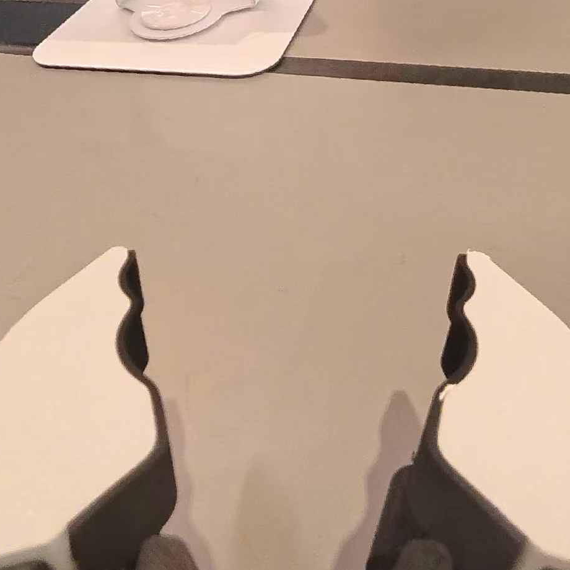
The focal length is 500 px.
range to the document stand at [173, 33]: 42.4 cm
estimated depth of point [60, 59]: 42.7 cm
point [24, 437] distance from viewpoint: 7.4 cm
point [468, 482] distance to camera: 6.7 cm
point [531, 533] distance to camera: 6.1 cm
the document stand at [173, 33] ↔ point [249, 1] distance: 7.6 cm
